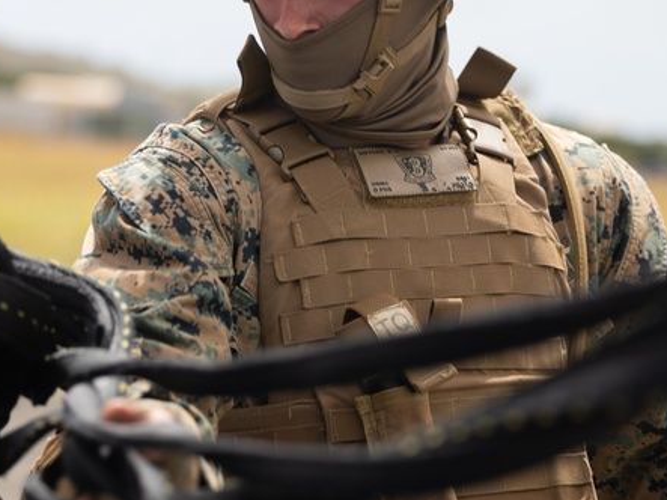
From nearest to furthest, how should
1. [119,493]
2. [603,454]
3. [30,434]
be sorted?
[119,493] < [30,434] < [603,454]

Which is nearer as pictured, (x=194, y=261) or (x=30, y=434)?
(x=30, y=434)

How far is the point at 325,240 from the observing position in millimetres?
3247

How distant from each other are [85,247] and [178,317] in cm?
31

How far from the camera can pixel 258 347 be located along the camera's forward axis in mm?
3232

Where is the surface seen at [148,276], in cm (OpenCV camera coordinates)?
(-33, 5, 299)

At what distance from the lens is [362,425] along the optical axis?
314 cm

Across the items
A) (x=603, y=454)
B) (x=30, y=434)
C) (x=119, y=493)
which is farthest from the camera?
(x=603, y=454)

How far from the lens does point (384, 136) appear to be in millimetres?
3486

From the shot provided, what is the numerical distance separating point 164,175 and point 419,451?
59.3 inches

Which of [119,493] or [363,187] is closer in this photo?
[119,493]

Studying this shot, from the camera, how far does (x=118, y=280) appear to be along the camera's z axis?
2983 millimetres

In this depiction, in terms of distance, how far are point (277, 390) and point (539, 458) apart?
0.38 m

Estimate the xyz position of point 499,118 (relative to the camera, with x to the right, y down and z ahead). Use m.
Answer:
(0.37, -0.29, 3.78)

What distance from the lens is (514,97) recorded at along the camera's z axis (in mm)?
3853

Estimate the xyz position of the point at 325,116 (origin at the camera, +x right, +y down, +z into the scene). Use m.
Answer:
(-0.02, -0.27, 3.44)

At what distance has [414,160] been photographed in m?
3.48

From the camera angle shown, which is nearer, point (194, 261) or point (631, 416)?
point (631, 416)

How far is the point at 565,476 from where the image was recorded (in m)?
3.31

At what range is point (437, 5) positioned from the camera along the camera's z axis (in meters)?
3.62

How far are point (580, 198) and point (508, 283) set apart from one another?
36 centimetres

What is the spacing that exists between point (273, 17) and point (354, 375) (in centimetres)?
169

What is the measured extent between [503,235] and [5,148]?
45.8 metres
